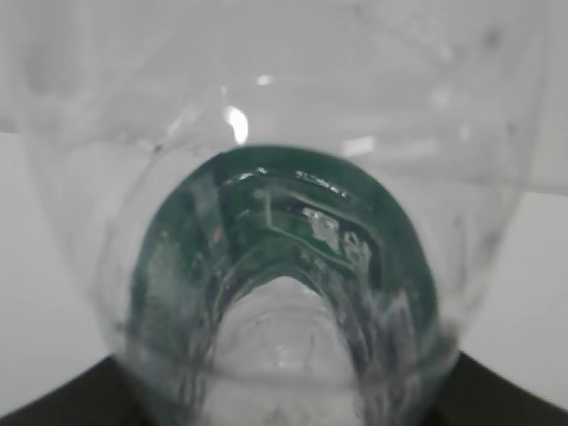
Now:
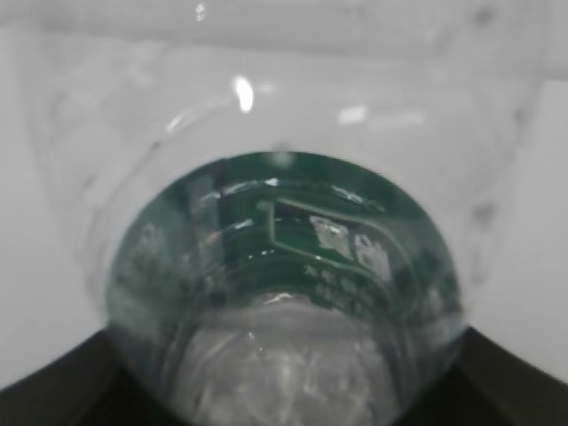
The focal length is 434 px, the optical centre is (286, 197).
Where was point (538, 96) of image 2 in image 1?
[449, 201]
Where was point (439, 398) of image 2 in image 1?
on the gripper
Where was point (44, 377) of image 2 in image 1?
on the gripper
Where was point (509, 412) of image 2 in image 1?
on the gripper
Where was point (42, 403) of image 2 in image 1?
on the gripper
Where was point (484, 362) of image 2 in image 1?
on the gripper
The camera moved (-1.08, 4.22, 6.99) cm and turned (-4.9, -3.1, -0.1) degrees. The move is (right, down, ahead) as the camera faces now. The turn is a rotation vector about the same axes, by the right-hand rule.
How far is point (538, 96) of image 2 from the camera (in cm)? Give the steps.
Same point in image 1: (449, 201)
Lens distortion: small
Corrected for the turn = (449, 201) rotated by (4.9, 3.1, 0.1) degrees = (477, 164)
Disparity in y = 164 - 96 = 68 px
Pixels from centre = 164 - 197 = -33 px
Depth = (focal length * move down - pixels from centre * move ahead) / disparity = (434 * 4.22 - (-33) * 6.99) / 68 = (1831.48 - (-230.67)) / 68 = 2062.15 / 68 = 30.3 cm
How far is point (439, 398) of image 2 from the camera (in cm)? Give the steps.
Same point in image 1: it moves with the camera, so can't triangulate
Depth by eye ~ 8.2 cm
